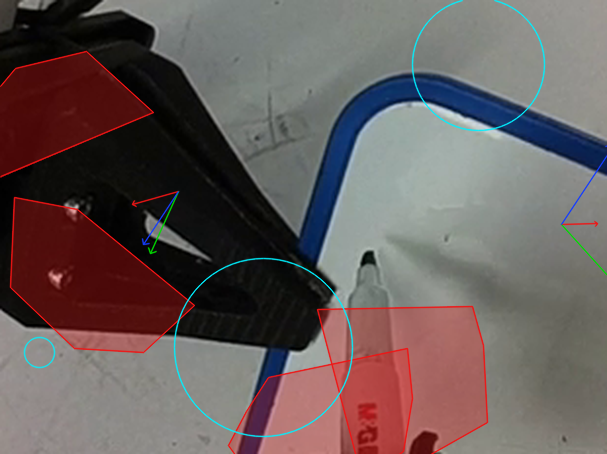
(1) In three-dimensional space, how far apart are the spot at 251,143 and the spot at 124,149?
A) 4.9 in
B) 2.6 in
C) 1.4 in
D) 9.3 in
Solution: D
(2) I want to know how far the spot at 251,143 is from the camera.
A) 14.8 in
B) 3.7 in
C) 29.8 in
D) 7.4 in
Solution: A
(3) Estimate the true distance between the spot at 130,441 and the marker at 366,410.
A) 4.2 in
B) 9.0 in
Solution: B
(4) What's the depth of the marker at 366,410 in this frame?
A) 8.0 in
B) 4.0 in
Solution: B
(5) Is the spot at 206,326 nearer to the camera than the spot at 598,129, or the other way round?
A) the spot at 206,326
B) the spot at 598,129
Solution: A
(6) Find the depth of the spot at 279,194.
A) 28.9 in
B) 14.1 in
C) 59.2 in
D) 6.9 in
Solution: B
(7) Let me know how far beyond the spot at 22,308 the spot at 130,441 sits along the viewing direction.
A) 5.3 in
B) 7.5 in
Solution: A
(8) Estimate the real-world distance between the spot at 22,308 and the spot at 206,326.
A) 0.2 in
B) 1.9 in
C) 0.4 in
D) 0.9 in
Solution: B
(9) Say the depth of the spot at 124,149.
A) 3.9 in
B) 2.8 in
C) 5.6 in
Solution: C
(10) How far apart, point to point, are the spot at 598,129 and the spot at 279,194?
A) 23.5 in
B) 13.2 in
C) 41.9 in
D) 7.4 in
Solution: D
